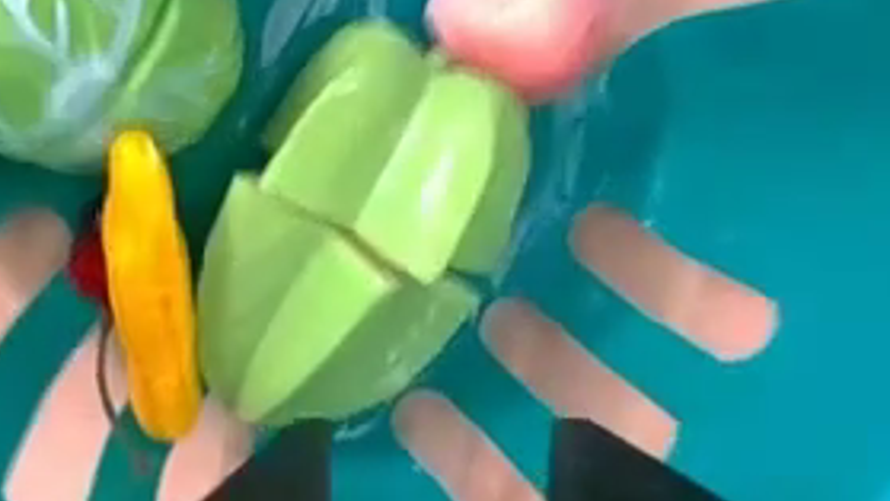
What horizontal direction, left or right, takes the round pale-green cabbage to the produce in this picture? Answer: right
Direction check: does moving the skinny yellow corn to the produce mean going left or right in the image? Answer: right
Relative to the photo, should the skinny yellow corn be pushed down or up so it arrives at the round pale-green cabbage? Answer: up
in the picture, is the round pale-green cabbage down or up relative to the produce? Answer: up
